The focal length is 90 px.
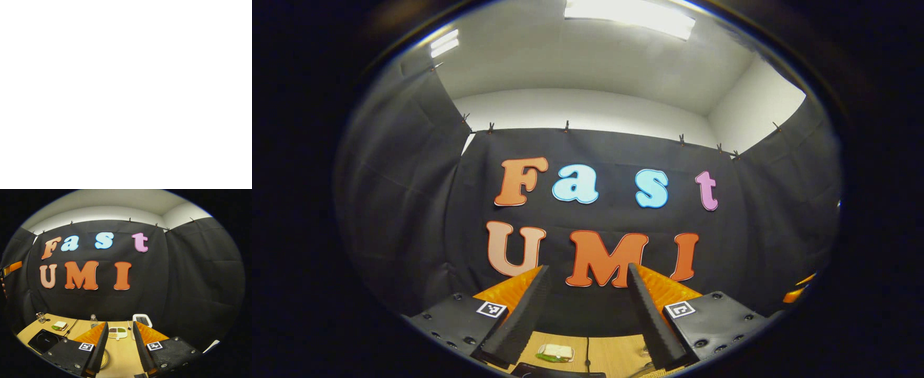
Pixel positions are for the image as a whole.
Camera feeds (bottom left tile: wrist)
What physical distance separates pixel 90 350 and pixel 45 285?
0.956m

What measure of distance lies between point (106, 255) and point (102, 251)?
2.13 inches

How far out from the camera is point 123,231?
69.3cm

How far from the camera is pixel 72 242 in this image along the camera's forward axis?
610 mm

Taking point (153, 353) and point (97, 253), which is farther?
point (97, 253)

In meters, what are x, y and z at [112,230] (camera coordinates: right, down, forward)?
(-0.111, -0.579, 0.672)

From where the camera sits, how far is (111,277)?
72.9cm

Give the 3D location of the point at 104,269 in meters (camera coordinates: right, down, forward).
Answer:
(-0.180, -0.132, 0.703)

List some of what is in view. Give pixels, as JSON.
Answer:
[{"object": "pot", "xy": [105, 358]}]

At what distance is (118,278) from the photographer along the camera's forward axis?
2.419 ft

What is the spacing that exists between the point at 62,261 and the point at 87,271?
28.7 cm

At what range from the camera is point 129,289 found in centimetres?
78.0

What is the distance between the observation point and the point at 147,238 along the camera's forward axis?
76.0 cm

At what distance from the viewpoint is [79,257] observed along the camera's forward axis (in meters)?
0.652

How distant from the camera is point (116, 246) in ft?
2.314

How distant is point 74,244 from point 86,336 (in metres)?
0.842

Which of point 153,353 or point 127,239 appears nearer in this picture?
point 153,353
